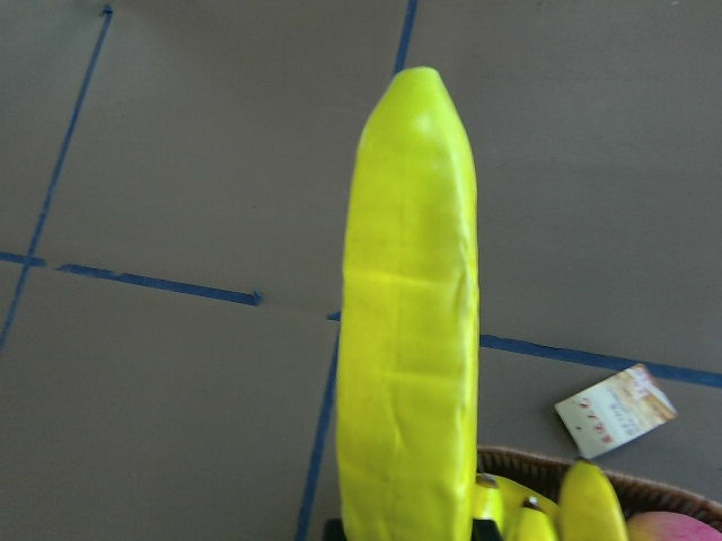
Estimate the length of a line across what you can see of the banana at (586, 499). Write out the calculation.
Real size ≈ 3.2 cm
Edge pixels: (560, 499), (617, 499)
Apparent size = 617 - 560 = 57 px
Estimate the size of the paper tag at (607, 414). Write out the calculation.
Real size ≈ 7.1 cm
Edge pixels: (571, 432), (659, 389)
Apparent size = sqrt((659 - 571)^2 + (432 - 389)^2) = 98 px
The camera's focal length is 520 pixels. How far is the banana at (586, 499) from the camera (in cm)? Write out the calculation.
Distance = focal length * real size / apparent size = 520 * 3.2 / 57 = 29.2 cm
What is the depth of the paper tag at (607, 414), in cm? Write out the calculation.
Distance = focal length * real size / apparent size = 520 * 7.1 / 98 = 37.7 cm
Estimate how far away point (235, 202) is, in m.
0.535
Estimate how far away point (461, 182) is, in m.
0.116
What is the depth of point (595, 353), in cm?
39.9
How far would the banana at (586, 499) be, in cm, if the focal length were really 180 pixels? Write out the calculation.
Distance = focal length * real size / apparent size = 180 * 3.2 / 57 = 10.1 cm
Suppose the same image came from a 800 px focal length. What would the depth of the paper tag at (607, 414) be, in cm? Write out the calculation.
Distance = focal length * real size / apparent size = 800 * 7.1 / 98 = 58.0 cm
